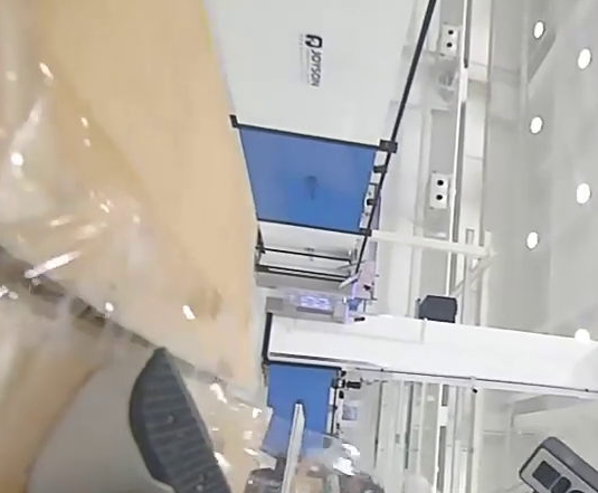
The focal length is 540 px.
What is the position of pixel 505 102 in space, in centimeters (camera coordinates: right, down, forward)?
(294.7, -210.6, 781.6)

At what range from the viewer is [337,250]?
500.2cm

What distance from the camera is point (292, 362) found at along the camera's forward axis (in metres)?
6.479

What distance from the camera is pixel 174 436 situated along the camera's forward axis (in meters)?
0.097

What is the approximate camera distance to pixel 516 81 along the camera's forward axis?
7.856 m

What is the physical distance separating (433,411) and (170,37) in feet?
26.513

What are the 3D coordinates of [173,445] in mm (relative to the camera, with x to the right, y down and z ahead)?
(-22, 35, 96)

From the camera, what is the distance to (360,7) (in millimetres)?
2602

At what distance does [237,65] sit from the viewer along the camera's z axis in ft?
10.179

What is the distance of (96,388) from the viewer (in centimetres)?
10.0

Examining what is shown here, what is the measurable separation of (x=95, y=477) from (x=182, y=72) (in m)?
0.126

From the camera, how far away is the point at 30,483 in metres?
0.087

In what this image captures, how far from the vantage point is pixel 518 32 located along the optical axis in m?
7.961

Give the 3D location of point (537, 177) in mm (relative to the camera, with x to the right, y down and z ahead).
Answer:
(3361, -1052, 7493)
